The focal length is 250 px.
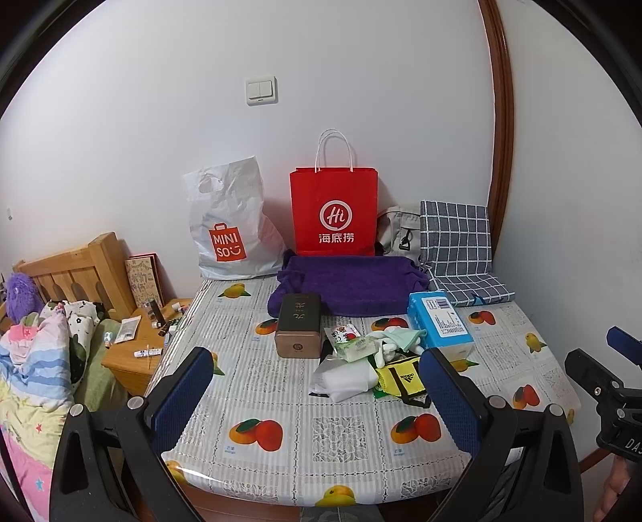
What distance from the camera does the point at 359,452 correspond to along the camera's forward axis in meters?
0.288

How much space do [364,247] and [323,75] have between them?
0.528 metres

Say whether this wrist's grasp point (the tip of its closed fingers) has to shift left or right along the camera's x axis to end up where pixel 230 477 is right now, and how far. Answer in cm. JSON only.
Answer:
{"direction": "left", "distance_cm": 12.2}

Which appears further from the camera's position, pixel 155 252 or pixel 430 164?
pixel 155 252

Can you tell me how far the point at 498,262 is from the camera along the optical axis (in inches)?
29.79

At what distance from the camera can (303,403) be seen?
0.363m

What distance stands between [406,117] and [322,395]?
29.99 inches

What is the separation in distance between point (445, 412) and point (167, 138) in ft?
2.927

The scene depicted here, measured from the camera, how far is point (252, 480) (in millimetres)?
248

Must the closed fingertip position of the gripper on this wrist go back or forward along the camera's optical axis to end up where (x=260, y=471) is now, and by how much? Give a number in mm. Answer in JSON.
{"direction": "forward", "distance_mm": 132}

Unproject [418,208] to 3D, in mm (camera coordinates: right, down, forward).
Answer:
(290, -201, 644)

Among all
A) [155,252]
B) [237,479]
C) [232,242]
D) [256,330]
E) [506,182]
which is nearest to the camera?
[237,479]

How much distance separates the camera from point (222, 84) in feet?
1.709

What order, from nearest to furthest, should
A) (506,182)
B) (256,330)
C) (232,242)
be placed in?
(256,330) → (232,242) → (506,182)

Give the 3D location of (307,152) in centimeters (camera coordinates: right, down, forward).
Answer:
(-2.9, -37.0, 65.4)

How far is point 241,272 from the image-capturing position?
64.4cm

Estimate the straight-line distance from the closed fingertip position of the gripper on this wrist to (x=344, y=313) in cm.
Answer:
40.4

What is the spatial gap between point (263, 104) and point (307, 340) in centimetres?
64.0

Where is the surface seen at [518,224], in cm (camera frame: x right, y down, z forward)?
(68.7, -18.6, 62.0)

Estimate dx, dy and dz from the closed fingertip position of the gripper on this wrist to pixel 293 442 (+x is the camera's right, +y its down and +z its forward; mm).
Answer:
(-34, 204, 174)

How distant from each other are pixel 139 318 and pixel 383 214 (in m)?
0.955

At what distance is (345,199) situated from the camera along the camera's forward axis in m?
0.614

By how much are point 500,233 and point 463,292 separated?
16.17 inches

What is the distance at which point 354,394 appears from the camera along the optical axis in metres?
0.365

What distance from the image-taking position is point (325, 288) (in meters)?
0.623

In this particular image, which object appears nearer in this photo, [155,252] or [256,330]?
[256,330]

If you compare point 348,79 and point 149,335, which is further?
point 149,335
